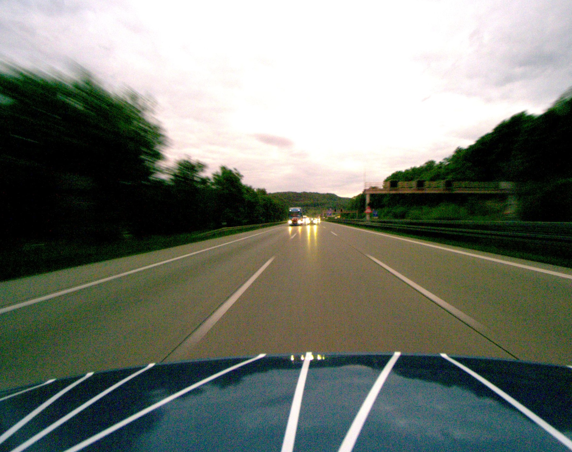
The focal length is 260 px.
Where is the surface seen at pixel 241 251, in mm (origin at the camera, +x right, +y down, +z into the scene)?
(-2234, 1329, 13934)

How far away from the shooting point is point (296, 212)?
5650 cm

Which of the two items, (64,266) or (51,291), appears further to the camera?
(64,266)

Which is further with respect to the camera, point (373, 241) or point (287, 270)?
point (373, 241)

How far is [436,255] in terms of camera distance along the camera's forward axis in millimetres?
10187

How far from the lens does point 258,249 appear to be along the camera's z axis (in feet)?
47.0

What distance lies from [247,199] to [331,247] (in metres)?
38.8

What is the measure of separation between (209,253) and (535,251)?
1275cm

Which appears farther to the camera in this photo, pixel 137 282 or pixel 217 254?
pixel 217 254

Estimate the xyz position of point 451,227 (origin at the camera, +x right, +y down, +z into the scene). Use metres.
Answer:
(9.10, 0.09, 13.57)

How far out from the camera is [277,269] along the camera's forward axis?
871 centimetres

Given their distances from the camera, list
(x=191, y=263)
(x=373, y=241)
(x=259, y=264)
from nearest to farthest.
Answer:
(x=259, y=264), (x=191, y=263), (x=373, y=241)

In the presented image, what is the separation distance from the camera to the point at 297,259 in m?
10.7

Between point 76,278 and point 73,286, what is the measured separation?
1306mm

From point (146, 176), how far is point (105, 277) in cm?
1665

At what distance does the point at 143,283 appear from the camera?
302 inches

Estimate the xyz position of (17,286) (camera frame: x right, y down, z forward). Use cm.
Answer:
(-730, 166, 796)

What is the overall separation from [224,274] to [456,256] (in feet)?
28.3

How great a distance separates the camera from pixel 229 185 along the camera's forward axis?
1563 inches

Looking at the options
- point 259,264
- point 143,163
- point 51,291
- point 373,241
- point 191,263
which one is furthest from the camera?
point 143,163

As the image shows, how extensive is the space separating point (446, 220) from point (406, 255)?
241 inches

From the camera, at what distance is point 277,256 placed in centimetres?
1158

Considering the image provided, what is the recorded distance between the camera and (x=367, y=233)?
81.1ft
